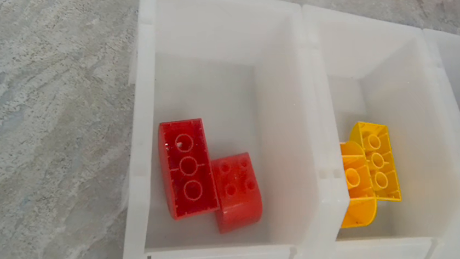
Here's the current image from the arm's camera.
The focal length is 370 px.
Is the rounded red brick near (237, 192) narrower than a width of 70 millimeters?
yes

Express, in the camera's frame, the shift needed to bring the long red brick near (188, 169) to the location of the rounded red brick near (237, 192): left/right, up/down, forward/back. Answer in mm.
35 right, then 15 down, then 1 back

